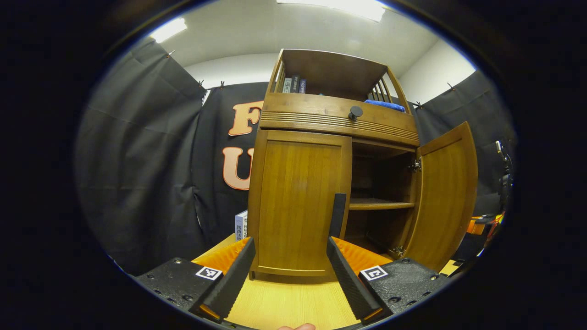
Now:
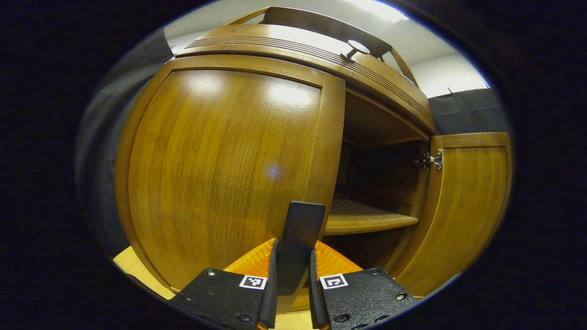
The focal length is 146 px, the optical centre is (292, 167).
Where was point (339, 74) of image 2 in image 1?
[348, 134]
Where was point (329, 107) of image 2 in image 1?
[345, 157]
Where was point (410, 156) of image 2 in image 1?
[406, 163]
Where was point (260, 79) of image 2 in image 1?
[315, 147]
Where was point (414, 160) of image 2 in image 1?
[407, 166]
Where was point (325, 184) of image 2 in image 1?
[346, 187]
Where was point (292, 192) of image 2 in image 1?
[334, 191]
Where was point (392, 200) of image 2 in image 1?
[398, 193]
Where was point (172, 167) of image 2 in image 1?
[287, 187]
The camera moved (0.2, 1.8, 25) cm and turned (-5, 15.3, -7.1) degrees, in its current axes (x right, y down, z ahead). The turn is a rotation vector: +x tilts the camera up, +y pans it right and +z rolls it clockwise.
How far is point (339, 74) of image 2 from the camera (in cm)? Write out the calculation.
Match in image 1: (348, 134)
Lens distortion: too large to triangulate
Depth ≈ 15.6 cm
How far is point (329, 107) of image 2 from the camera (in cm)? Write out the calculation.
Match in image 1: (345, 157)
Lens distortion: too large to triangulate
Depth ≈ 15.0 cm
